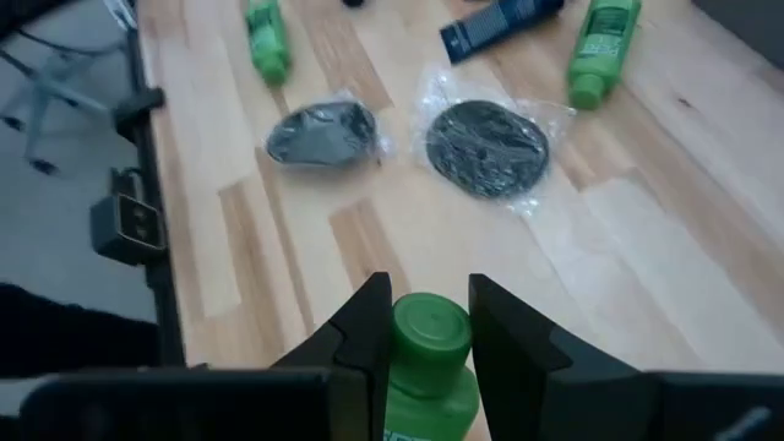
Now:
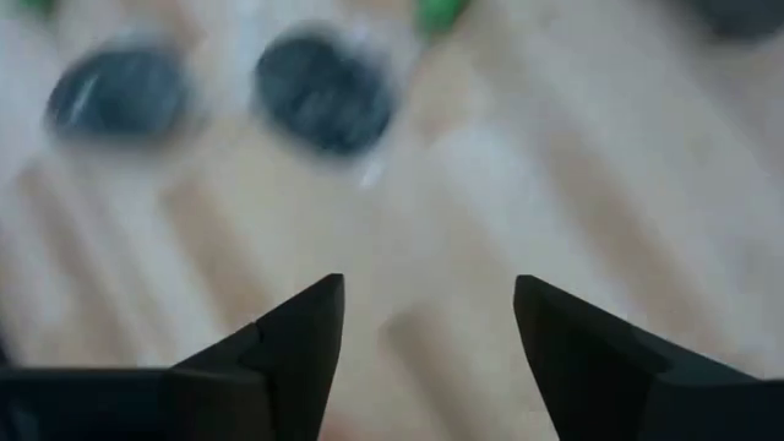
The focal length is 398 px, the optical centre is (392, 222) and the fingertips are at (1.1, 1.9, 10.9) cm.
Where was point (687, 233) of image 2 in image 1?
out of view
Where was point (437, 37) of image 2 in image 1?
[586, 113]
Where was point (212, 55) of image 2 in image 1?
[391, 118]
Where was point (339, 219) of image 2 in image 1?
[489, 248]
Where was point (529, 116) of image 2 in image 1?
[673, 177]
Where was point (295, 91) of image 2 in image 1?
[459, 145]
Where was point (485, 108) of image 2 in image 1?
[630, 168]
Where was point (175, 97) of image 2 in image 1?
[359, 143]
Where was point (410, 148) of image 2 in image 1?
[559, 196]
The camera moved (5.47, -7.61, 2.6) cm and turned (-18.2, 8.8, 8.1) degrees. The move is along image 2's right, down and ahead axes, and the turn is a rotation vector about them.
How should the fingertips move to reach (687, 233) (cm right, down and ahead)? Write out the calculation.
Same point in image 1: out of view, so can't triangulate
Depth ≈ 23.0 cm
Right of the camera ≈ 17.3 cm
Down from the camera ≈ 0.6 cm
Offset = (right, down, depth) − fingertips = (17.3, 0.6, 23.0) − (1.1, 1.9, 10.9) = (16.2, -1.3, 12.1) cm
Between the fingers? no
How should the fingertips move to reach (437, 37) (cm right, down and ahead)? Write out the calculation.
Same point in image 1: (586, 113)
Lens distortion: small
With the camera's turn undone = (586, 113) rotated by (18.2, -8.8, -8.1) degrees = (511, -55)
Parallax in y = -55 − 37 = -92 px
Pixels from centre = -55 − 222 = -277 px
Depth = (focal length × move down − pixels from centre × move ahead) / parallax = (398 × (-7.61) − (-277) × 2.6) / (-92) = (-3028.78 − (-720.2)) / (-92) = -2308.58 / (-92) = 25.1 cm
Right of the camera = (x − centre x) × depth / focal length = (437 − 392) × 25.1 / 398 = 2.8 cm
Down from the camera = (y − centre y) × depth / focal length = (37 − 222) × 25.1 / 398 = -11.7 cm
Offset = (right, down, depth) − fingertips = (2.8, -11.7, 25.1) − (1.1, 1.9, 10.9) = (1.7, -13.6, 14.2) cm
Between the fingers? no
